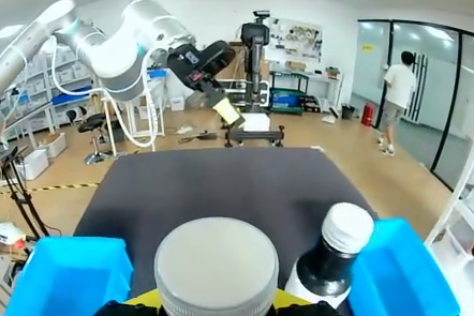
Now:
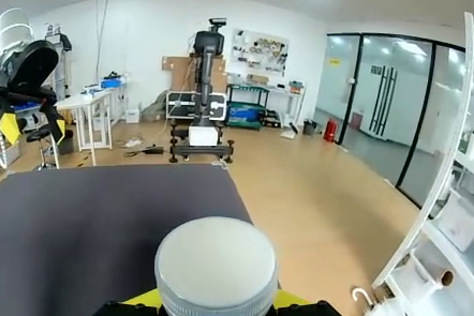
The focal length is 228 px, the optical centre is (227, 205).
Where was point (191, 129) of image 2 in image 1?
[244, 115]
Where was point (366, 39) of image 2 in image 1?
[395, 25]
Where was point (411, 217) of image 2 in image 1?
[444, 200]
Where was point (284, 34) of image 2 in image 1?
[318, 21]
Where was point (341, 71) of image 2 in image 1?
[374, 56]
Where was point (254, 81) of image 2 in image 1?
[293, 68]
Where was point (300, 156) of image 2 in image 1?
[341, 140]
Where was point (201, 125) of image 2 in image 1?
[252, 112]
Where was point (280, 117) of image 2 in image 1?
[319, 102]
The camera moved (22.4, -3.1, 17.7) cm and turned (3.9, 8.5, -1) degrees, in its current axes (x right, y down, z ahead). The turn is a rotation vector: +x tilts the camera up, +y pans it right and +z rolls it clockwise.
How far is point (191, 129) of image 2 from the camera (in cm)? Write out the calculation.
Match in image 1: (244, 115)
Lens distortion: too large to triangulate
Depth ≈ 232.3 cm
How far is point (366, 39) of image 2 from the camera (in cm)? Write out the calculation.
Match in image 1: (395, 25)
Lens distortion: too large to triangulate
Depth ≈ 258.1 cm
